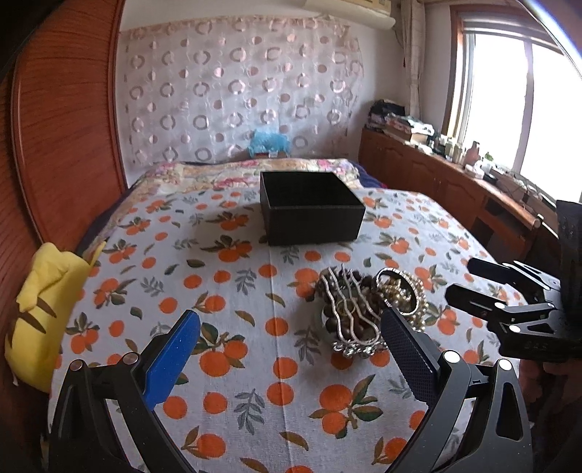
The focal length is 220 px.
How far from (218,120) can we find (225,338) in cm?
205.3

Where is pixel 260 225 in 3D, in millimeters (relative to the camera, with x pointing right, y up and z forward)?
(-44, 33, 327)

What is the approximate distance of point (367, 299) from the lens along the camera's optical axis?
215mm

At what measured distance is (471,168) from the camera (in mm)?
1016

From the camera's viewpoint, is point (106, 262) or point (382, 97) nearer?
point (106, 262)

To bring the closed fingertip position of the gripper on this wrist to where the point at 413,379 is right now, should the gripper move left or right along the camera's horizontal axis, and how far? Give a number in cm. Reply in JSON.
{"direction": "right", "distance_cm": 4.9}

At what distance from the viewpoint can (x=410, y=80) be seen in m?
1.447

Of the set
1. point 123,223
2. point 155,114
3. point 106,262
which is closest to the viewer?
point 106,262

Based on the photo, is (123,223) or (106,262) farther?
(123,223)

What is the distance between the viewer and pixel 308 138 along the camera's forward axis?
2004mm

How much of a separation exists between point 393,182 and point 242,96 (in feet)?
5.087

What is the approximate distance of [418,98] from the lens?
60.67 inches

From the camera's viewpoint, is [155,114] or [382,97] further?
[382,97]

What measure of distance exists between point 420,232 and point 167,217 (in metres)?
0.440

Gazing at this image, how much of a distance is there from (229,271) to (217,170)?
120.9cm

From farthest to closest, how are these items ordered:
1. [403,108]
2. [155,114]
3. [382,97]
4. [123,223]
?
[382,97] > [403,108] > [155,114] > [123,223]

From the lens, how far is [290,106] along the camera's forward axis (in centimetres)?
179.9

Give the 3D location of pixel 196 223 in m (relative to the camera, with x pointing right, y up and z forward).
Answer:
(-0.144, 0.037, 0.319)

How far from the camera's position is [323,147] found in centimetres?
206.9

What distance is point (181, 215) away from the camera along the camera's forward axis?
1.098 ft

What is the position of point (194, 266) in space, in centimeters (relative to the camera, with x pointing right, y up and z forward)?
(-11.5, -2.3, 25.0)

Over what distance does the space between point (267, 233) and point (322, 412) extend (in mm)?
222

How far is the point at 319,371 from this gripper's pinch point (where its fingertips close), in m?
0.082

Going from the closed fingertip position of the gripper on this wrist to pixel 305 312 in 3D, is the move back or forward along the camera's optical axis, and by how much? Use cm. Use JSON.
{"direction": "forward", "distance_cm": 8.4}

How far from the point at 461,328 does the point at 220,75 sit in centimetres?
219.0

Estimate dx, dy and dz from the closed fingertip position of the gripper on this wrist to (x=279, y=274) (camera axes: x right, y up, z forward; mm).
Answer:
(-12, 4, 123)

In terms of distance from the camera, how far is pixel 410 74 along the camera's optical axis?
1.423m
